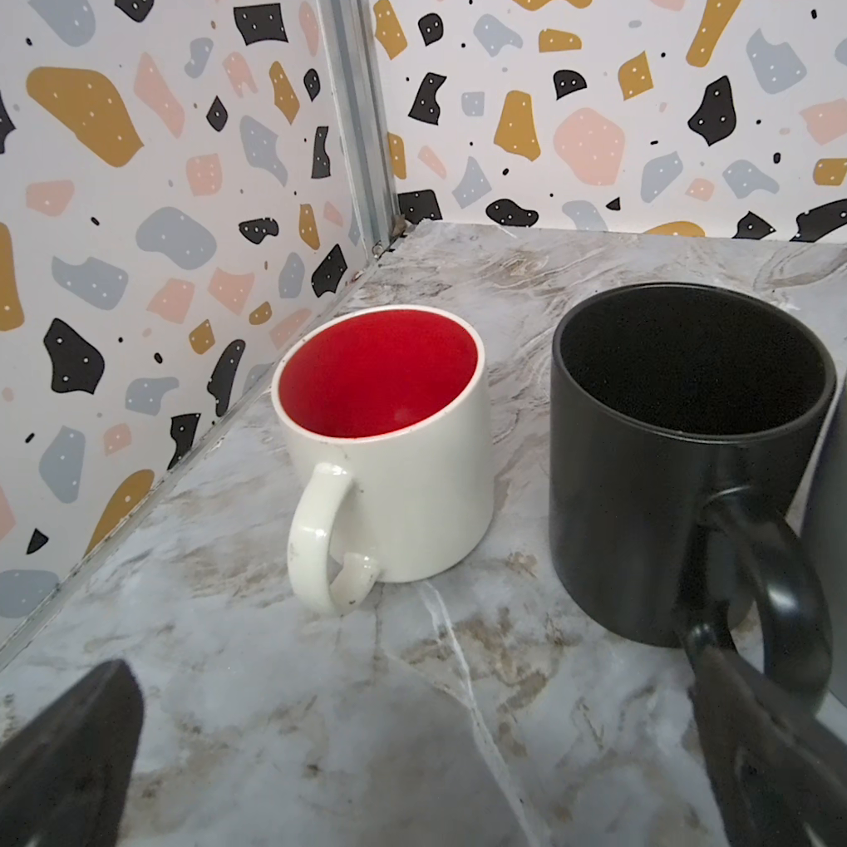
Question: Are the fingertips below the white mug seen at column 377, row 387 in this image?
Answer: yes

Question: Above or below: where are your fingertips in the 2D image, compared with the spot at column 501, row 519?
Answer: below

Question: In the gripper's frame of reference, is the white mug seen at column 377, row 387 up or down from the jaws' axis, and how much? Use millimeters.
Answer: 37 millimeters down

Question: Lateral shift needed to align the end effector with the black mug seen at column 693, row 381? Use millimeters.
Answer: 104 millimeters right

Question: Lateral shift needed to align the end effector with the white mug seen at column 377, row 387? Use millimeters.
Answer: 20 millimeters left

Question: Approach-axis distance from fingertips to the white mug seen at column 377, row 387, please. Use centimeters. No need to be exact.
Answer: 17 centimeters

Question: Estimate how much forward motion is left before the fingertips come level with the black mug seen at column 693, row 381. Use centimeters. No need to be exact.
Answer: 13 centimeters

